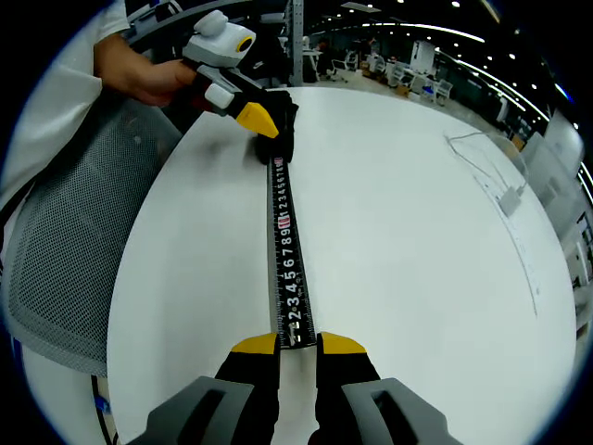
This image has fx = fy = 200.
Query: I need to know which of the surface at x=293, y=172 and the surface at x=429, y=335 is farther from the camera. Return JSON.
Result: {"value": "surface at x=293, y=172"}
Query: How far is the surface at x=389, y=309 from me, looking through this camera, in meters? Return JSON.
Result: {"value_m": 0.14}
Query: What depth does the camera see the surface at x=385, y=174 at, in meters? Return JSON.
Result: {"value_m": 0.23}
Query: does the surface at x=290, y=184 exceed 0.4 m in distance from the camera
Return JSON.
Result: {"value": false}
